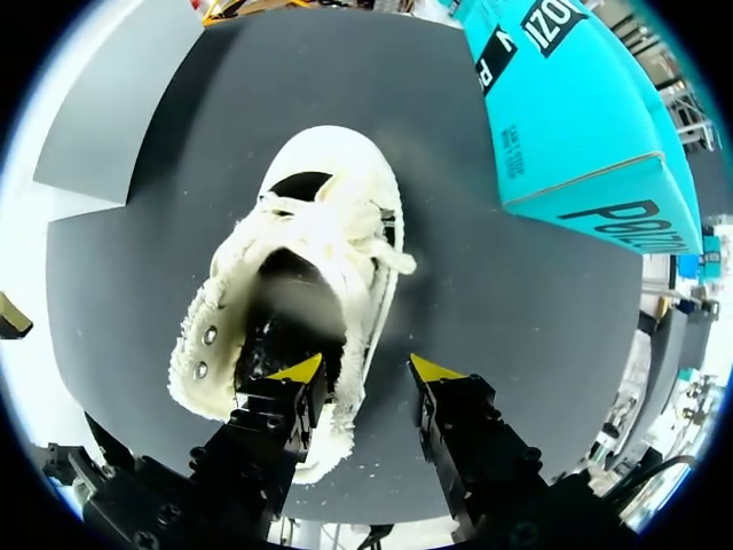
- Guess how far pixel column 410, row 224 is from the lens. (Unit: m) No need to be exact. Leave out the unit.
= 0.18
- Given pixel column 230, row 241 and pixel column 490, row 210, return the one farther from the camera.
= pixel column 490, row 210
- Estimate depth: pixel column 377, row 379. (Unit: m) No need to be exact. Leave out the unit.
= 0.18
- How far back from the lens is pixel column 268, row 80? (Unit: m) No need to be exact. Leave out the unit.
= 0.17
